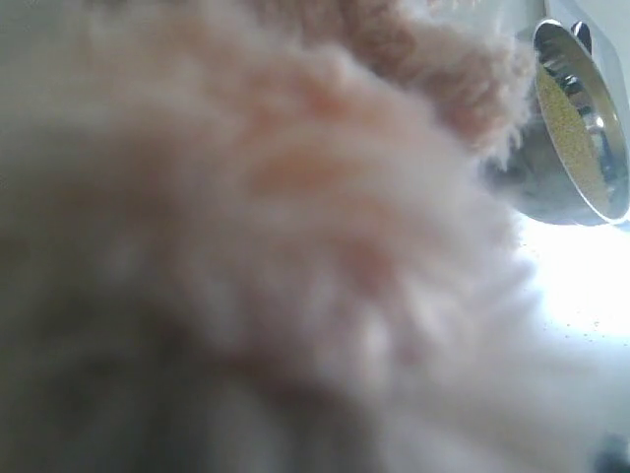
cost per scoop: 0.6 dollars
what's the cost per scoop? 0.6 dollars
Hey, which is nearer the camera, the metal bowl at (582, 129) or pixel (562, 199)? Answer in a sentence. Pixel (562, 199) is closer.
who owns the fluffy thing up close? i can't tell who owns it from the photo.
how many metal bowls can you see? i can see one metal bowl.
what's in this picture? a blurry, fluffy pinkish-brown thing fills most of the view, with a shiny container of yellowish grainy stuff on a bright white surface at the upper right.
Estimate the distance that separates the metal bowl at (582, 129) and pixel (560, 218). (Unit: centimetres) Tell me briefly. Estimated: 9.6 centimetres.
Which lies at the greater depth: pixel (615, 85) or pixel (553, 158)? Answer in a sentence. Pixel (615, 85) sits farther back.
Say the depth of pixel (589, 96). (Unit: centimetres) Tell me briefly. Depth: 37.8 centimetres.
